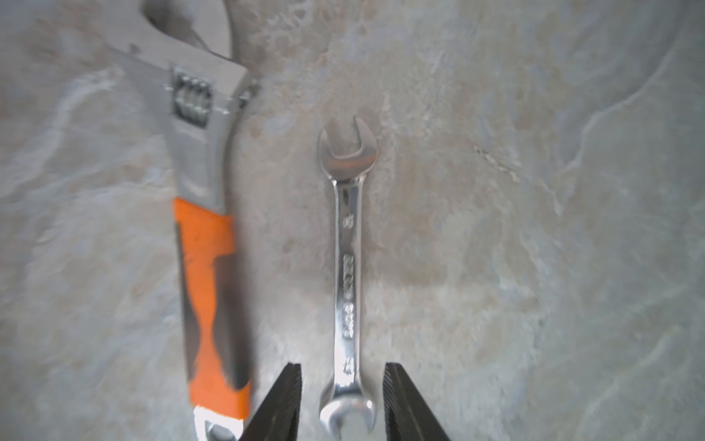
> The wrench at (346,397): how far in front of the fingers, along the direction the hand points?
(A) 5.9 inches
(B) 1.4 inches
(C) 0.7 inches
(D) 2.9 inches
(C)
> Follow the gripper's pointing line: does it get within 1 inch of the wrench at (346,397)?
(A) No
(B) Yes
(A)
